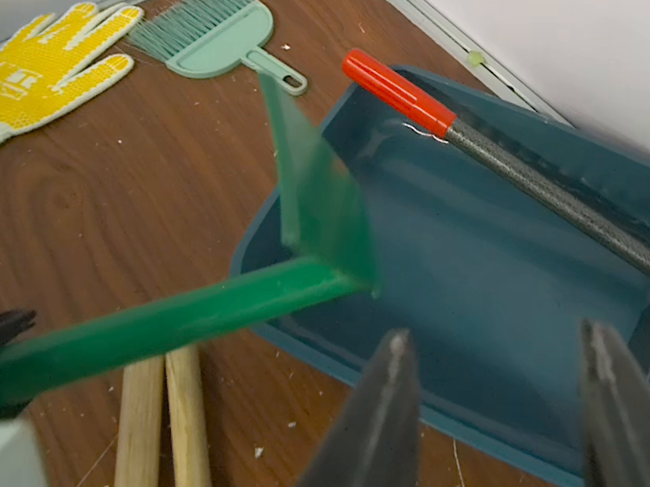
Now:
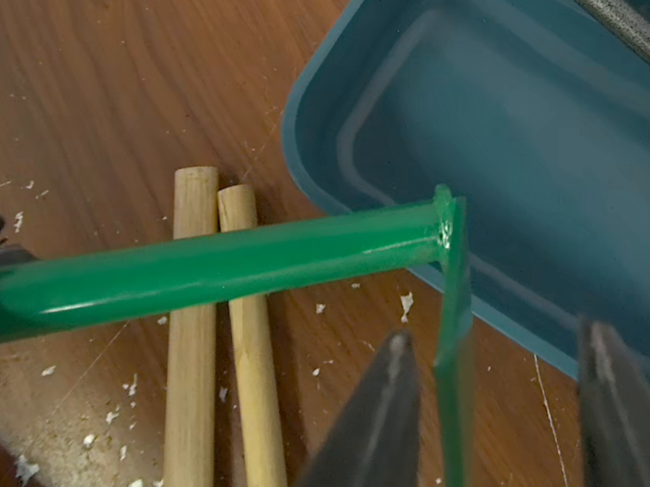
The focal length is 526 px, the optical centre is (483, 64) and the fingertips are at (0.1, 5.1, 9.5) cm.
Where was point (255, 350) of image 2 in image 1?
out of view
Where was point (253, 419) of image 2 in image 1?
out of view
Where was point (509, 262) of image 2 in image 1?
[428, 380]
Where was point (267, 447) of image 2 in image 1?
out of view
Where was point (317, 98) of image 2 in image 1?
[256, 260]
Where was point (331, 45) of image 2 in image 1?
[265, 212]
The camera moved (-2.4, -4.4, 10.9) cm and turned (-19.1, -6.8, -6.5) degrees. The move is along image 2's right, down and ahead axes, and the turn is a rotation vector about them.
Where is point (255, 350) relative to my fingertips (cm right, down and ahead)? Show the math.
Same point in image 1: out of view, so can't triangulate
Estimated depth ≈ 30.2 cm
Right of the camera ≈ -13.2 cm
Down from the camera ≈ 15.4 cm
Offset = (right, down, depth) - fingertips = (-13.2, 15.4, 30.2) - (0.1, 5.1, 9.5) = (-13.3, 10.3, 20.7) cm
Between the fingers? no
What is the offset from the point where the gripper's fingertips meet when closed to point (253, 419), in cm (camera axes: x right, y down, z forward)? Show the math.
Same point in image 1: out of view, so can't triangulate
Estimated depth ≈ 28.8 cm
Right of the camera ≈ -12.7 cm
Down from the camera ≈ 18.3 cm
Offset = (right, down, depth) - fingertips = (-12.7, 18.3, 28.8) - (0.1, 5.1, 9.5) = (-12.8, 13.2, 19.3) cm
Between the fingers? no
